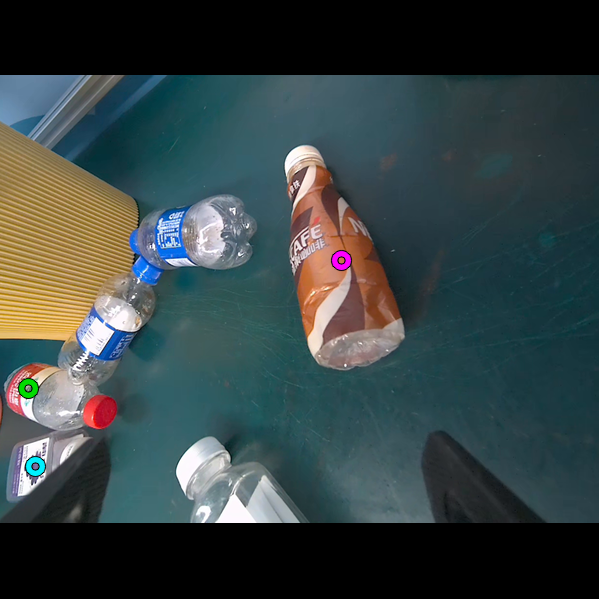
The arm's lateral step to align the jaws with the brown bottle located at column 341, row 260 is 54mm to the right.
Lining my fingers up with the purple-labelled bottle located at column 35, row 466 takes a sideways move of 254mm to the left.
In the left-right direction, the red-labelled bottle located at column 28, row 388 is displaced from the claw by 263mm to the left.
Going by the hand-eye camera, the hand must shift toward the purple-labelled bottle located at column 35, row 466 down.
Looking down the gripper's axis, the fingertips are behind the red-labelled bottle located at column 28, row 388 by 226mm.
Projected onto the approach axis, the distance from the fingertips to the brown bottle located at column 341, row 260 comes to 113mm.
